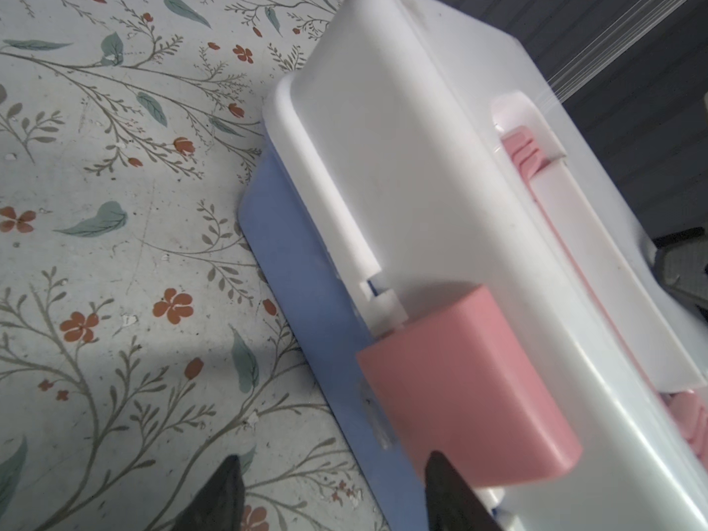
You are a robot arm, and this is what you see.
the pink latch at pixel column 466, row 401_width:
49mm
